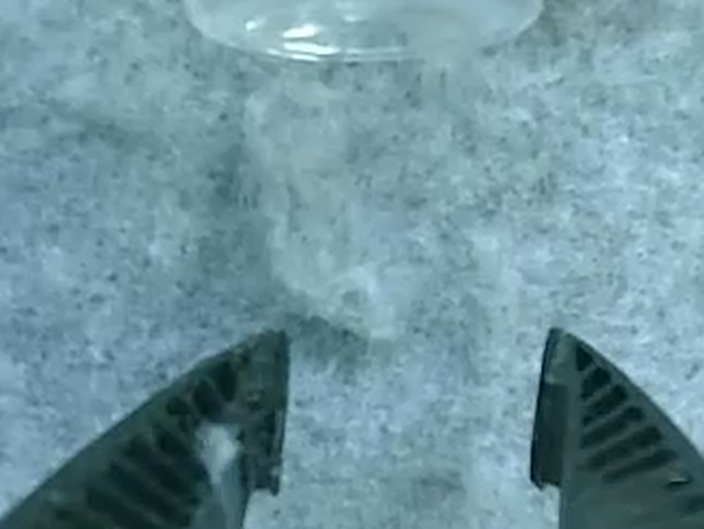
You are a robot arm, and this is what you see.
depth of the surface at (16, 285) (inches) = 5
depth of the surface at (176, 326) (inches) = 5
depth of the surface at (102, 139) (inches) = 5
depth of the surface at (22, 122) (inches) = 5
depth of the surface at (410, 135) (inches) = 5
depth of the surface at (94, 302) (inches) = 5
